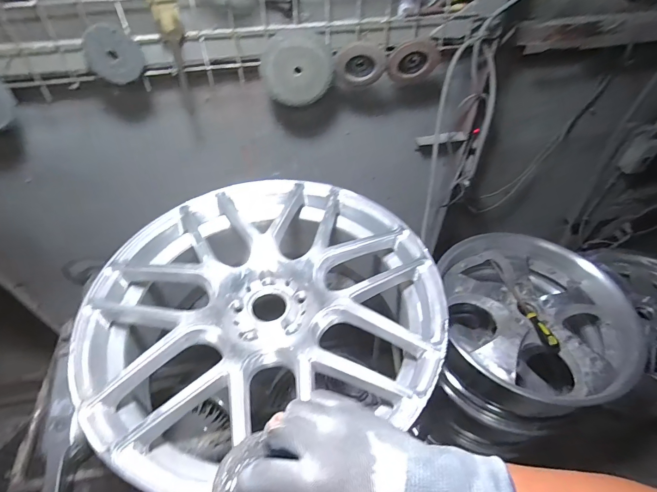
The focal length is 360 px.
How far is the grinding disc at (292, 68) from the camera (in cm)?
65.2
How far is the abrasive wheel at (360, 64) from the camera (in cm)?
66.5
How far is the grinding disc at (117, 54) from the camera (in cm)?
57.6
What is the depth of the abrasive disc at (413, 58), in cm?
68.3
